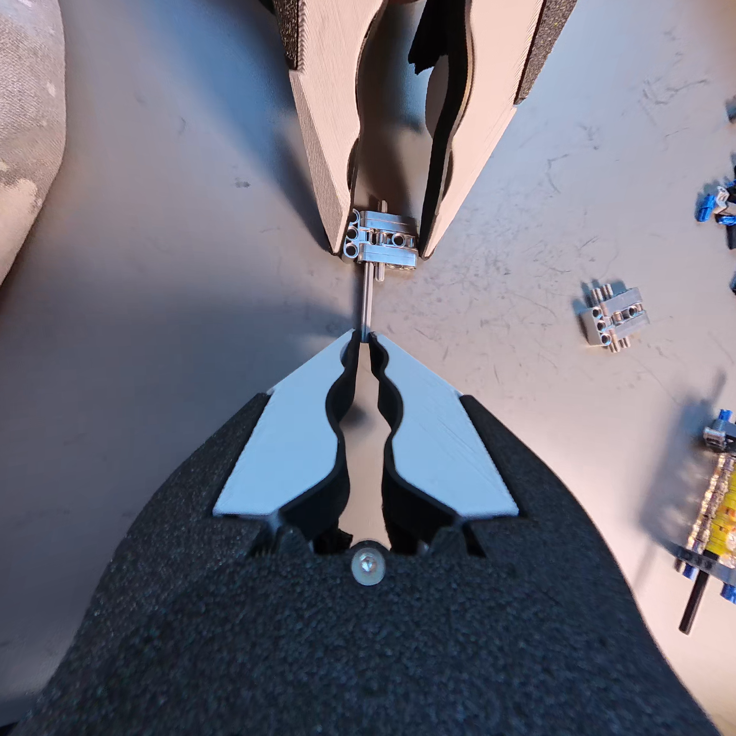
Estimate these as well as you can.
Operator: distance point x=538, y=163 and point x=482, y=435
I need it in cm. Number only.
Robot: 17.7
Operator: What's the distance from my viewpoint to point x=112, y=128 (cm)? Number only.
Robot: 13.2
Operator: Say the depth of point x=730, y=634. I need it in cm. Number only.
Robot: 20.5
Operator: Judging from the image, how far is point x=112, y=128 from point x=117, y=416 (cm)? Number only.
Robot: 12.3
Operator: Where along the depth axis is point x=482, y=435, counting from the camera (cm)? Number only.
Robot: 8.2
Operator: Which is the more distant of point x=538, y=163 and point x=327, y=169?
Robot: point x=538, y=163
